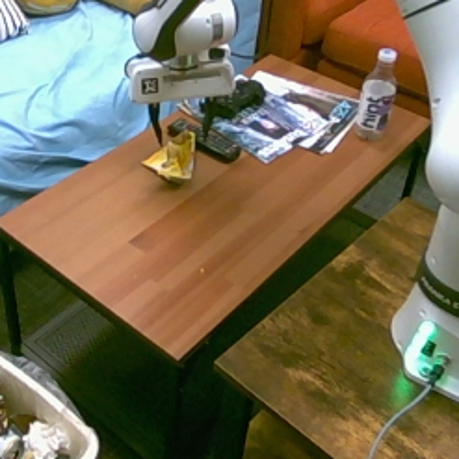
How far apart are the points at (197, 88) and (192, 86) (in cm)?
1.2
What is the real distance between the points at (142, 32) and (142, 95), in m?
0.205
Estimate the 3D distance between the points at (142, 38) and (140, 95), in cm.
19.8
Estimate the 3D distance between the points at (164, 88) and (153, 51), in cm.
19.3
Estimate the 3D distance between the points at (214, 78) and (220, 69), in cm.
2.1
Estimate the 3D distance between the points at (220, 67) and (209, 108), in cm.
8.8
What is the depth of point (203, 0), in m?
1.086
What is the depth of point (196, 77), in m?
1.370
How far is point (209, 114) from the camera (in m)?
1.415
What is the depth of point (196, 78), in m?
1.371
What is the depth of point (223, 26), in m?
1.214
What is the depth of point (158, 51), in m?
1.178
